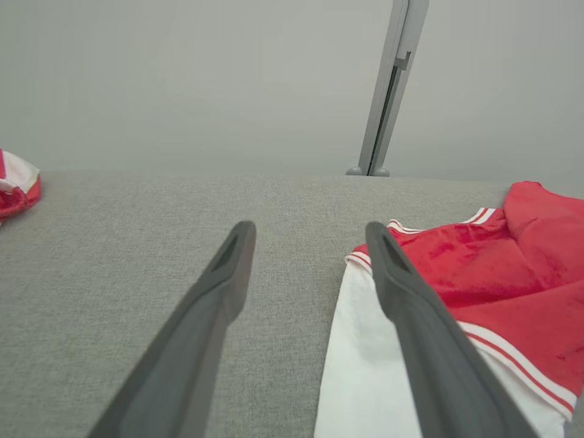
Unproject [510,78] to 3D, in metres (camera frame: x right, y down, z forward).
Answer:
(0.491, -0.317, 0.608)

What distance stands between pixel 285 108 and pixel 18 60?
1.625ft

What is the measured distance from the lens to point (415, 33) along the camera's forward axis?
558 millimetres

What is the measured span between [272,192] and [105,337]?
0.699 ft

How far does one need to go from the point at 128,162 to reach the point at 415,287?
74.2 cm

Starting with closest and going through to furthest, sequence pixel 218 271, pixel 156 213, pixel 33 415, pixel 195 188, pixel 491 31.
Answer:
pixel 218 271
pixel 33 415
pixel 156 213
pixel 195 188
pixel 491 31

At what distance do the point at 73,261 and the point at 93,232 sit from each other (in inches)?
1.49

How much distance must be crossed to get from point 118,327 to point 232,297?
0.16 metres

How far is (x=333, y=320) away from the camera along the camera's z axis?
0.20 meters

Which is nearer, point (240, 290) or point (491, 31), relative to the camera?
point (240, 290)

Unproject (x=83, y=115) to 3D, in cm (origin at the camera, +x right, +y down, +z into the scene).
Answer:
(-41.8, -20.9, 62.1)

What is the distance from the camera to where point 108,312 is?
0.21 meters

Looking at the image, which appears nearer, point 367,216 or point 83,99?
point 367,216

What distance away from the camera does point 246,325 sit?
204 millimetres

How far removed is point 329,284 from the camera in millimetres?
234

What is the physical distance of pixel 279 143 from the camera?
2.219 ft

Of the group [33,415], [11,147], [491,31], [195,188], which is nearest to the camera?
[33,415]

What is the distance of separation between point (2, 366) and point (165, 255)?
0.11 metres

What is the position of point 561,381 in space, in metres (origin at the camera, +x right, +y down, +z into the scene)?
(0.163, 0.100, 0.162)

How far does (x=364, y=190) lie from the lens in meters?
0.38

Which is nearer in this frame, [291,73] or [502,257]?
[502,257]

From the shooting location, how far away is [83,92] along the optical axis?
595mm

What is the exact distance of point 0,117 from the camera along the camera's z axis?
61.3cm
